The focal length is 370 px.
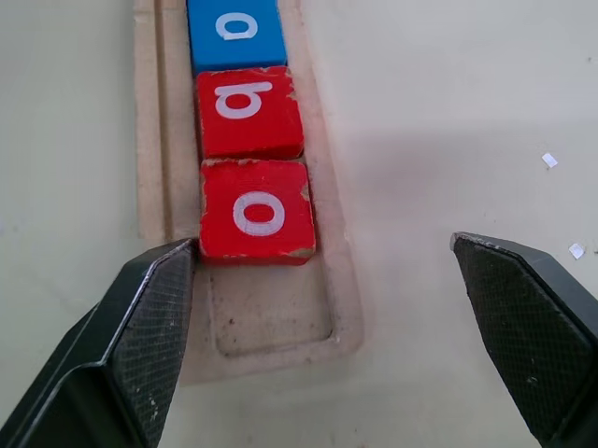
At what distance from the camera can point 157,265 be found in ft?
0.242

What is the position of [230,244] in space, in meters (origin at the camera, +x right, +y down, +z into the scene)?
(-0.017, 0.005, 0.098)

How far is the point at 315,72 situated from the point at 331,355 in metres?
0.095

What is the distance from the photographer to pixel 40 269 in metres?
0.101

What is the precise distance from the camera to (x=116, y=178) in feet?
0.364

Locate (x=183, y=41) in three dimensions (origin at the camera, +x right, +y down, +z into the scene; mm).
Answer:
(-39, -63, 127)

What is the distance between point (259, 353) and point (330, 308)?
0.022 m

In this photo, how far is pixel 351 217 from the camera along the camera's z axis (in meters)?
0.115

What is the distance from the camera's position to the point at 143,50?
0.124 metres

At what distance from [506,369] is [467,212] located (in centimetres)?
5.5

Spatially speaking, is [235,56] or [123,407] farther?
[235,56]

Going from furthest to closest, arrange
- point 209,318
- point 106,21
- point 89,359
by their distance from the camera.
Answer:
point 106,21, point 209,318, point 89,359

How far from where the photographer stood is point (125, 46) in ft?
0.422

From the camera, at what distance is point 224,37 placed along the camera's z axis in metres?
0.125

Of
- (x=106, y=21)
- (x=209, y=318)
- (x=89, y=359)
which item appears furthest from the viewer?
(x=106, y=21)

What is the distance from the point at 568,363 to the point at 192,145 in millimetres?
105

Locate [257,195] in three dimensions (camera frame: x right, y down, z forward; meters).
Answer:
(-0.011, -0.008, 0.104)

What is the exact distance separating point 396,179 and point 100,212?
0.092 meters

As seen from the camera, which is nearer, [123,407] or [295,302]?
[123,407]

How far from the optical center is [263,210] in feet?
0.337

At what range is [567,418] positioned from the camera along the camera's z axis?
0.201 feet

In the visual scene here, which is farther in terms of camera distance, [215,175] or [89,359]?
[215,175]
